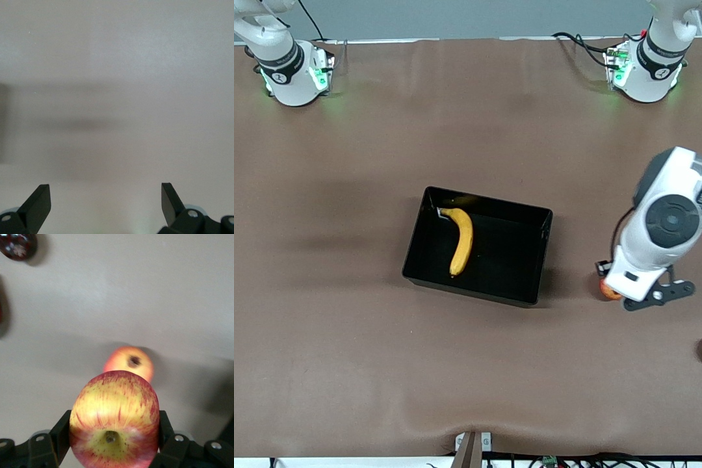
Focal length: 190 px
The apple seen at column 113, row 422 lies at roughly 118 mm from the camera.
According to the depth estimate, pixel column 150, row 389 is 142 mm from the camera.
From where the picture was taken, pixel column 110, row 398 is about 123 mm away.
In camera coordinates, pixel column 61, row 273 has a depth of 333 mm.
